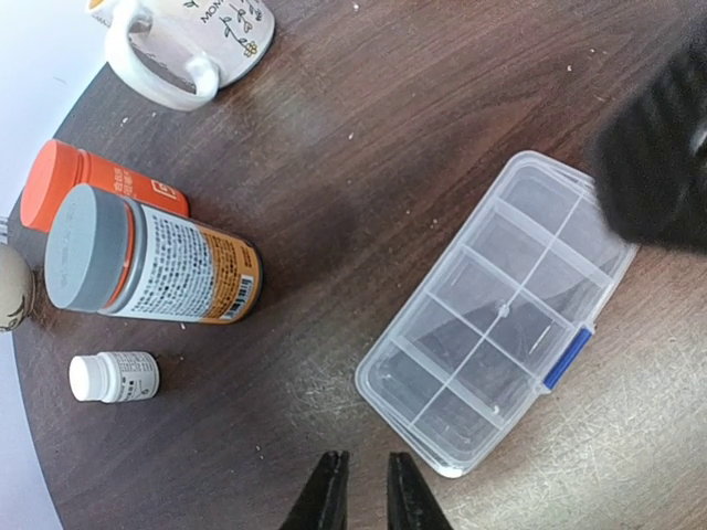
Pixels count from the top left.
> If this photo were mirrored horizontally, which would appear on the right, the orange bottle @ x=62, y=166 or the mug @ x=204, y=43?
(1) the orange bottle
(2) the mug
1
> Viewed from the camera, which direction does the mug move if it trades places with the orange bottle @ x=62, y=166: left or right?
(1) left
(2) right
1
